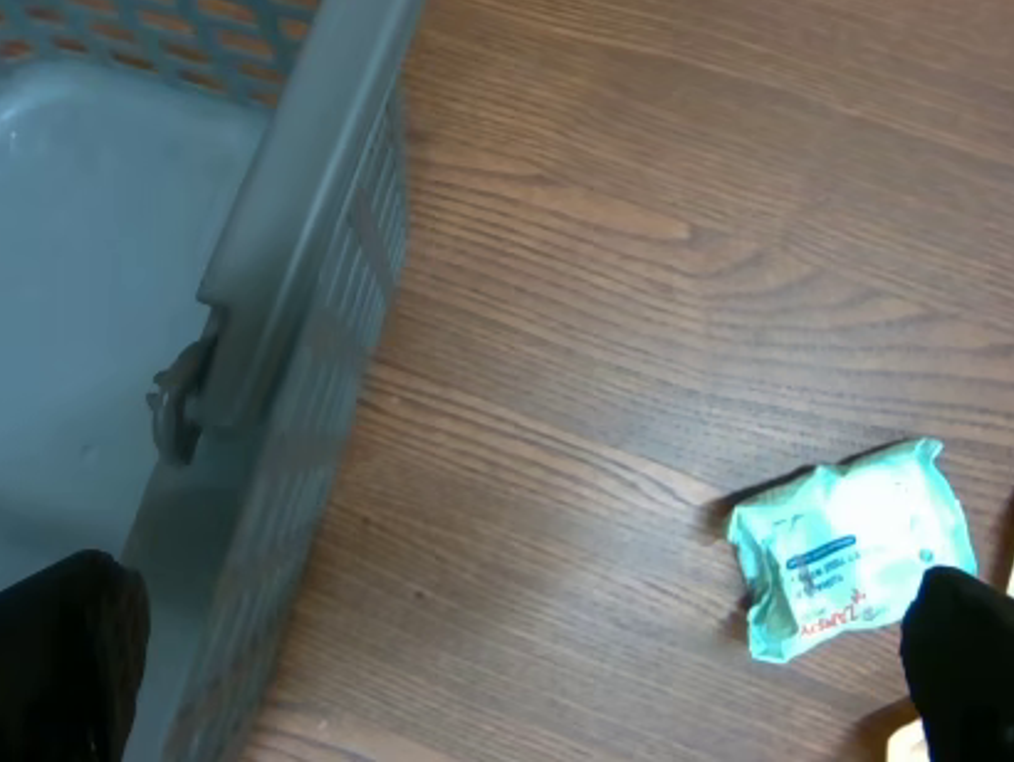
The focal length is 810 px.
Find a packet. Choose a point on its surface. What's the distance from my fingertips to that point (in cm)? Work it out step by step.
Where the fingertips would meet: at (508, 603), depth ≈ 9.5 cm
Packet: at (842, 538), depth ≈ 36.6 cm
Ahead = object depth - fingertip depth = 36.6 - 9.5 = 27.1 cm
Right of the fingertips ≈ 15.0 cm
Down from the fingertips ≈ 6.6 cm
Total distance = sqrt(ahead^2 + right^2 + down^2) = sqrt(27.1^2 + 15.0^2 + 6.6^2) = 31.7 cm
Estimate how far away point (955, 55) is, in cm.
43.3
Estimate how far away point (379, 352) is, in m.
0.41
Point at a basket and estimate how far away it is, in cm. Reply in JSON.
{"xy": [65, 194], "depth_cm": 39.6}
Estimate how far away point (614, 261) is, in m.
0.41
